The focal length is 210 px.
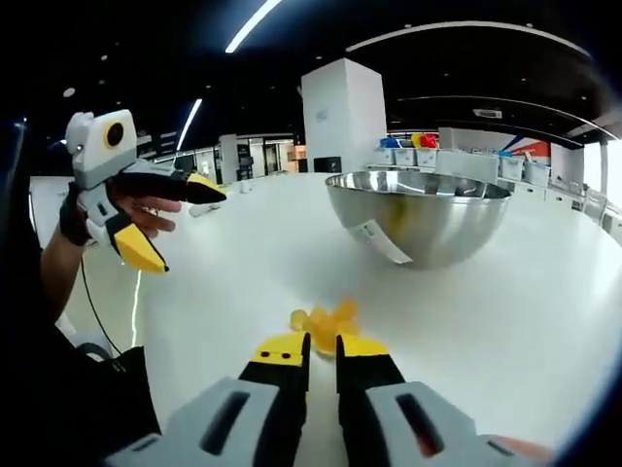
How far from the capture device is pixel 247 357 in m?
0.11

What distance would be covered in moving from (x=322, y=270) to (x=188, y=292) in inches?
5.93

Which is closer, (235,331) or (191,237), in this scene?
(235,331)

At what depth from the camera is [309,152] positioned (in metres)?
3.31

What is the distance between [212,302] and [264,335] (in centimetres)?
7.2

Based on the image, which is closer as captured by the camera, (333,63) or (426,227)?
(426,227)

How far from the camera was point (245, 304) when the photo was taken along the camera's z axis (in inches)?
6.56

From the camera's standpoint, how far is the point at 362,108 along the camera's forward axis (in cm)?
264.5

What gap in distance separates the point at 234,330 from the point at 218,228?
1.006ft

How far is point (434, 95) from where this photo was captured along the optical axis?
3.54 metres

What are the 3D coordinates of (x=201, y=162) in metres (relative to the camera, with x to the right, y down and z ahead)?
(-3.798, -2.262, 5.454)

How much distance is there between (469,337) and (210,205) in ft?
2.31

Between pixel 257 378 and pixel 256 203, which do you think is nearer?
pixel 257 378

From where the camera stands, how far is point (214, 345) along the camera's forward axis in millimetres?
118

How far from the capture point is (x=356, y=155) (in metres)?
2.71

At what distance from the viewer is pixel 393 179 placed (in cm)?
26.1

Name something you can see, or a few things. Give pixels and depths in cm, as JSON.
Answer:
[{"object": "QQ candy", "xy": [325, 322], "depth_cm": 13.0}]

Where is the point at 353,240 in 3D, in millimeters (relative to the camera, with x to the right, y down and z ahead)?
(47, 10, 291)
